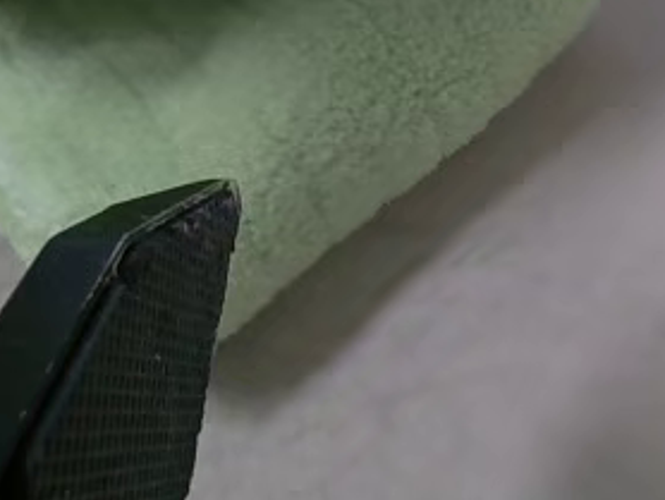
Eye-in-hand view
Please report the distance between the lens and point (x=161, y=185). Answer in centimeters.

14.3 centimetres

how about point (x=520, y=302), is it farther than 40 centimetres from the camera

no

Checking: how far is point (x=293, y=149) from my camera right now in centimeters?

14.9 centimetres

